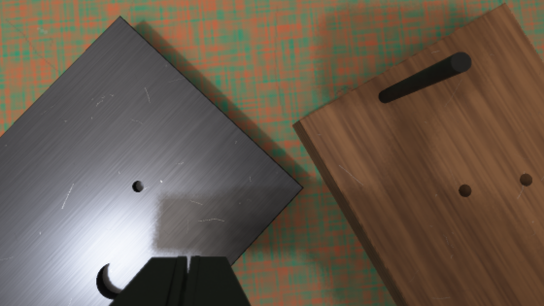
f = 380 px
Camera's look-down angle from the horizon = 85 deg
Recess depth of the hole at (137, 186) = 0.5 centimetres
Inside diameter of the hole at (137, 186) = 0.4 centimetres
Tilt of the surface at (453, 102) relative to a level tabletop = 0 deg
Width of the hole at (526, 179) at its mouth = 0.5 centimetres
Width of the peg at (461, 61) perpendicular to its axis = 0.5 centimetres
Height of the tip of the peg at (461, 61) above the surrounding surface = 4.7 centimetres
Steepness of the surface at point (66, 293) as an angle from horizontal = 0 deg
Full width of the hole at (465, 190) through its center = 0.5 centimetres
